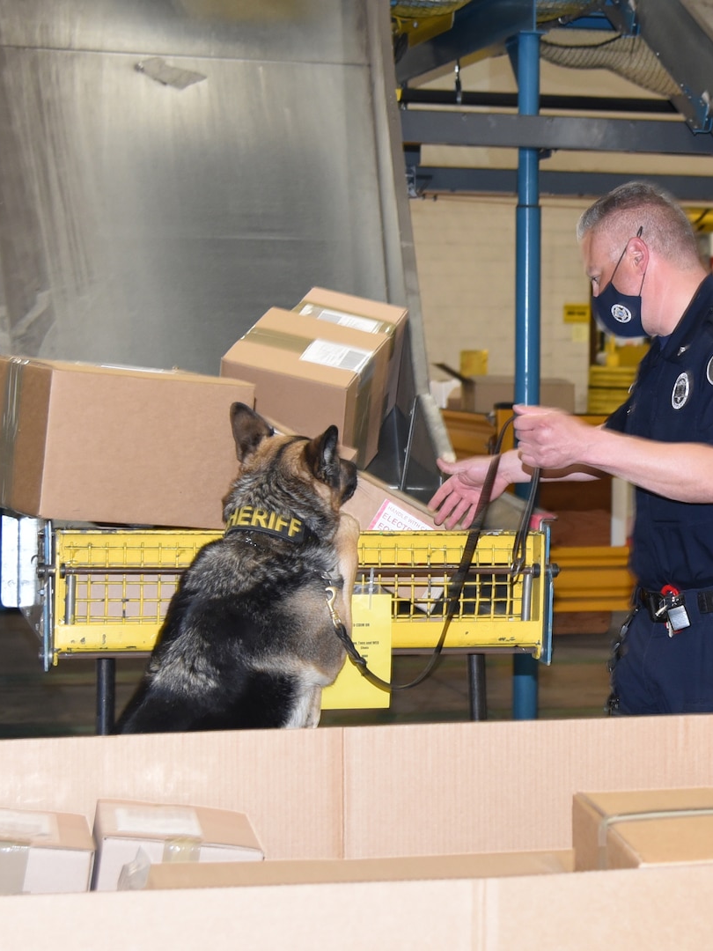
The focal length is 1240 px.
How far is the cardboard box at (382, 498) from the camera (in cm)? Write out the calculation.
Edges: (357, 486), (435, 529)
Physical span ≈ 23.7 cm
Span in the image = √((435 − 357)² + (529 − 486)²) = 89 px
Depth = focal length × physical span / span in the image = 1240 × 23.7 / 89 = 330.2 cm
